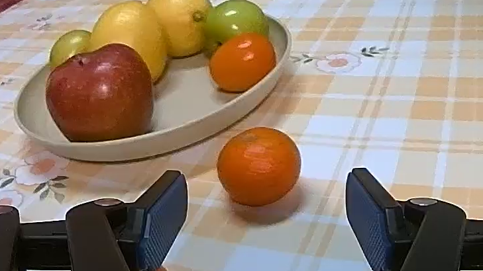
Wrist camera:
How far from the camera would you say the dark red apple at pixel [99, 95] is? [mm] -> That's 244 millimeters.
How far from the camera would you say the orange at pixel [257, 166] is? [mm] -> That's 210 millimeters.
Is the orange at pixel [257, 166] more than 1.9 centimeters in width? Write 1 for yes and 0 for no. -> 1
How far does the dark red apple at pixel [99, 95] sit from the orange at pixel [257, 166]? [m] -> About 0.093 meters, straight-line.
